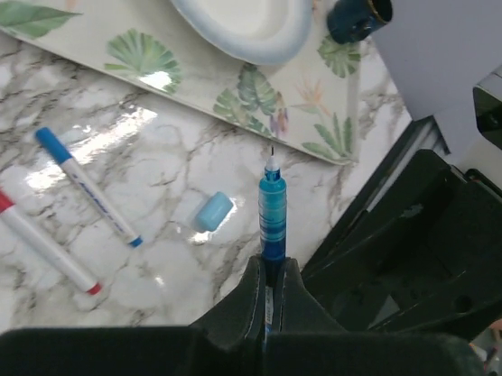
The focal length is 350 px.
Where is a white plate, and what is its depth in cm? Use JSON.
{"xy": [259, 32], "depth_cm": 41.9}
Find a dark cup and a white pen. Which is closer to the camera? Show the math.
Dark cup: pixel (354, 18), depth ≈ 49.6 cm
White pen: pixel (47, 139), depth ≈ 28.6 cm
Compare the depths: 28.6 < 49.6
Answer: white pen
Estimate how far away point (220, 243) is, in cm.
38.8
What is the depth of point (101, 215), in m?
0.314
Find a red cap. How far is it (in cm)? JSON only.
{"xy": [6, 203], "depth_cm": 26.6}
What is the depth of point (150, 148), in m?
0.348
